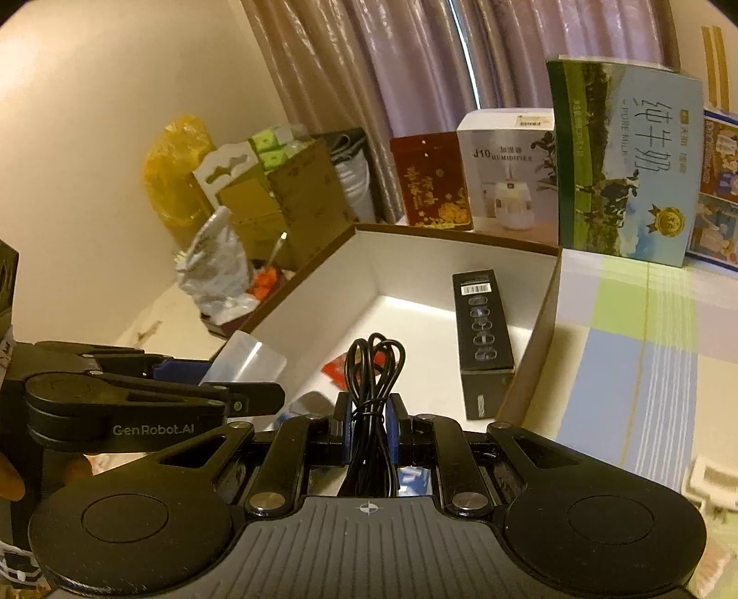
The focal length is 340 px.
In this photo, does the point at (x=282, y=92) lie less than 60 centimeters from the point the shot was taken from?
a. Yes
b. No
b
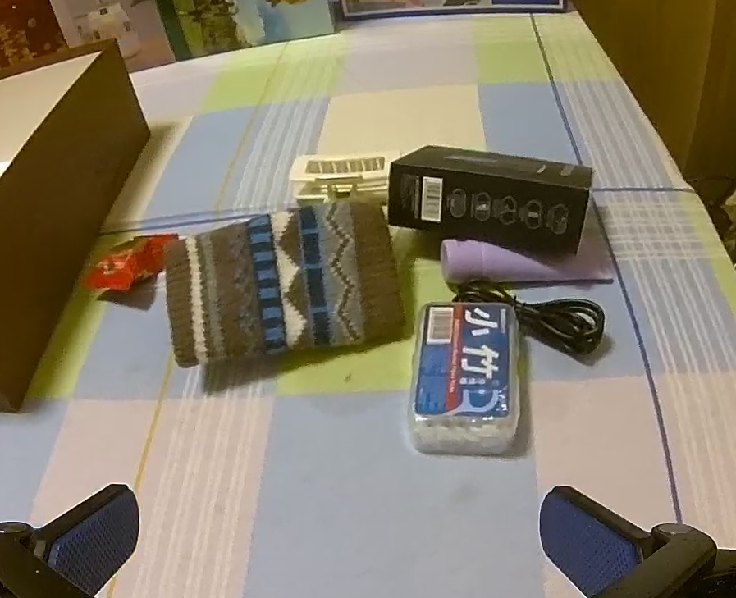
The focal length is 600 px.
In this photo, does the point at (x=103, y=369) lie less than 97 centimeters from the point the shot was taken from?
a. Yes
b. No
a
